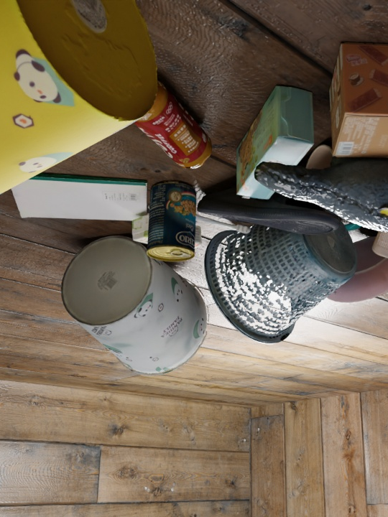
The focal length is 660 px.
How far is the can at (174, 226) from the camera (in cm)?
105.2
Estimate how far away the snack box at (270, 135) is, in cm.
86.8
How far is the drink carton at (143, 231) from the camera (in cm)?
116.3
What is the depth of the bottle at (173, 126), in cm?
81.4
